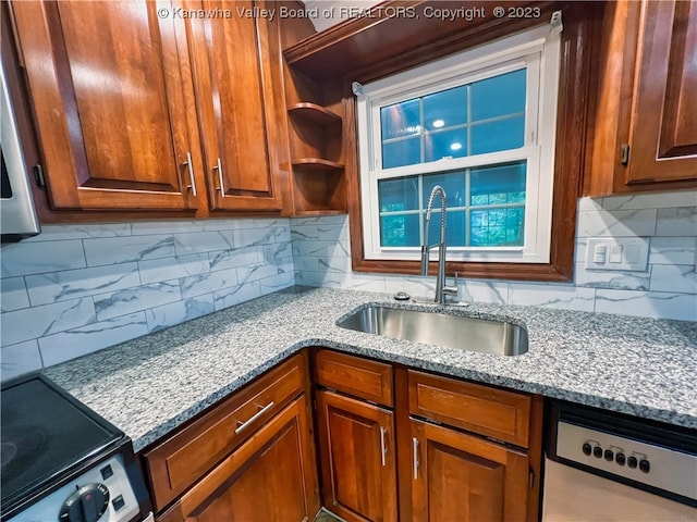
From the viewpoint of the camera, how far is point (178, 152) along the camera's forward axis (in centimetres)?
92

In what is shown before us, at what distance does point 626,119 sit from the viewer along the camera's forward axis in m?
0.76

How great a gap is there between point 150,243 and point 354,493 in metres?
1.30

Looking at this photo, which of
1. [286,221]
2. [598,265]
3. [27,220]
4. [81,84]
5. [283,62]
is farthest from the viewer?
[286,221]

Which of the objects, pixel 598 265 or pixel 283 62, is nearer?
pixel 598 265

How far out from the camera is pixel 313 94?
1.51 metres

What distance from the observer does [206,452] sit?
75 centimetres

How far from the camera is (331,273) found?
68.9 inches

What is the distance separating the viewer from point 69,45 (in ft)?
2.28

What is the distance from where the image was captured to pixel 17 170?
57 cm

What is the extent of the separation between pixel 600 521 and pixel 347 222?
1416 millimetres

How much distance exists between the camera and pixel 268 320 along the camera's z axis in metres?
1.25

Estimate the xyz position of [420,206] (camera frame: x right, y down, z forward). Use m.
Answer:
(0.38, -0.29, 1.49)

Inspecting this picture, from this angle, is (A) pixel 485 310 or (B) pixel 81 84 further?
(A) pixel 485 310

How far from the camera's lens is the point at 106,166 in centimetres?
76

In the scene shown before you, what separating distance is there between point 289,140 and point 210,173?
1.54ft

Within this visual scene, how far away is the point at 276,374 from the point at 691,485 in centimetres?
103

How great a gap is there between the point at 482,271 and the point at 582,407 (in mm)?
708

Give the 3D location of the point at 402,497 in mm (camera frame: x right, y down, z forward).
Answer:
(195, 856, 1034)

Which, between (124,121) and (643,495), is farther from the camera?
(124,121)

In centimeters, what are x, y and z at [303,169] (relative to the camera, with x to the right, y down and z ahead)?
(-23, -47, 146)

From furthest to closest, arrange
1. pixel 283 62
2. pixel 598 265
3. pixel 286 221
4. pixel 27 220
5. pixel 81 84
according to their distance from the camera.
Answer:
pixel 286 221 → pixel 283 62 → pixel 598 265 → pixel 81 84 → pixel 27 220

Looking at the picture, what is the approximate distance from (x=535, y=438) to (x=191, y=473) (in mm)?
904
